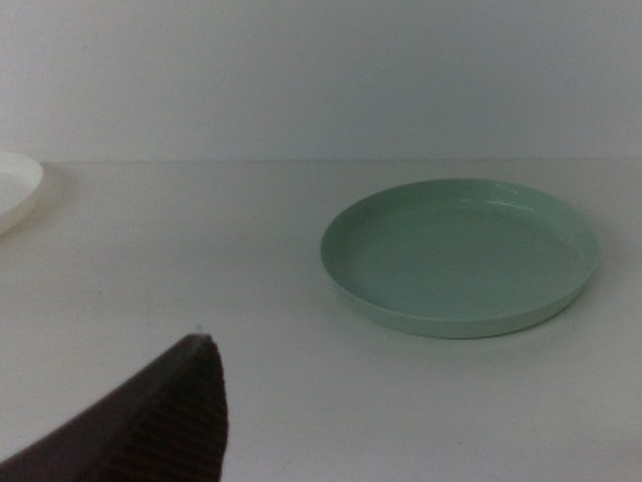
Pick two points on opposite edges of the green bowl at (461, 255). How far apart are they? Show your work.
Physical size ≈ 18.4 cm
Edge pixels: (321, 258), (598, 258)
Apparent size = 598 - 321 = 277 px
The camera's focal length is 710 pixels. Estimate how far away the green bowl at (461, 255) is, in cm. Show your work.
Distance from the camera = focal length · physical size / apparent size = 710 · 18.4 / 277 = 47.2 cm
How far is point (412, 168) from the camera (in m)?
0.64
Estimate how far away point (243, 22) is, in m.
0.61
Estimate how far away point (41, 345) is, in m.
0.42
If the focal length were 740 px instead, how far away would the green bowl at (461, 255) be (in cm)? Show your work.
Distance from the camera = focal length · physical size / apparent size = 740 · 18.4 / 277 = 49.2 cm
